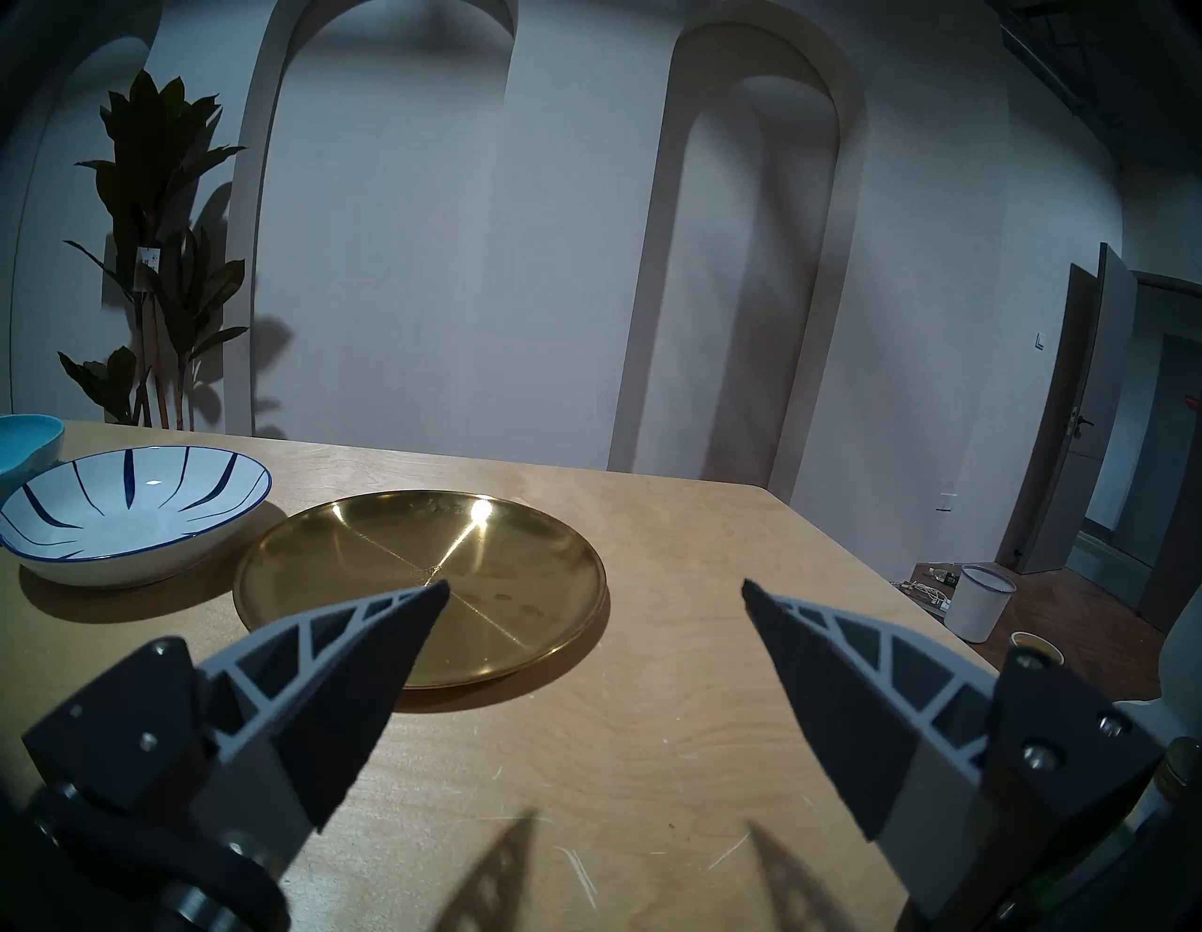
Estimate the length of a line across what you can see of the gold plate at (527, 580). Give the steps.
Actual size ≈ 21.6 cm
Edge pixels: (233, 589), (605, 589)
Apparent size = 605 - 233 = 372 px
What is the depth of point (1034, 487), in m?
2.442
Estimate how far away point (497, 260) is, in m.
1.375
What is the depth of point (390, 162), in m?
1.389
